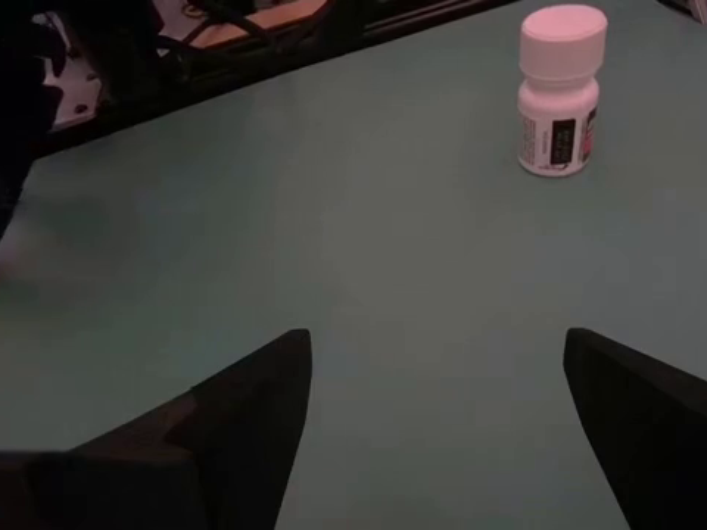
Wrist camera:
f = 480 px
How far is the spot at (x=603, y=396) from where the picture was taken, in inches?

3 inches

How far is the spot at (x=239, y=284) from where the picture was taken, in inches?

9 inches

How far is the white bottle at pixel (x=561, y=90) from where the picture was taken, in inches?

7 inches

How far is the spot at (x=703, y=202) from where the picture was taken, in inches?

7 inches

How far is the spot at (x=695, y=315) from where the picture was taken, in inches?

6 inches

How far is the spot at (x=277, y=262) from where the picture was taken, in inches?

9 inches

